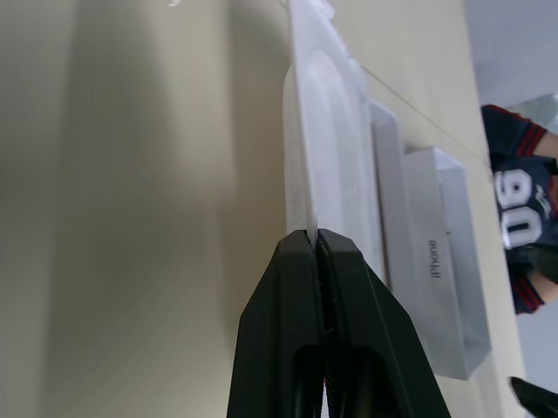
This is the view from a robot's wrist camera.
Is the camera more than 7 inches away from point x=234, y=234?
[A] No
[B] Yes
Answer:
[A]
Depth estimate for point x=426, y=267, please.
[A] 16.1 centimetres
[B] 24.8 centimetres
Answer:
[B]
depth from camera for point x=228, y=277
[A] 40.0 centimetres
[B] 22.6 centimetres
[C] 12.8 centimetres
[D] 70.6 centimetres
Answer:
[C]
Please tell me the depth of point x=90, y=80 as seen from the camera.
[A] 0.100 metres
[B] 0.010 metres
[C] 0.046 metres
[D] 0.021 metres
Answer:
[A]
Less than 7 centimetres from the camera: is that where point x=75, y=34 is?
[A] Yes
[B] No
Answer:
[B]
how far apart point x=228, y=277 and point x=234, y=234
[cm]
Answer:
1.7 centimetres.
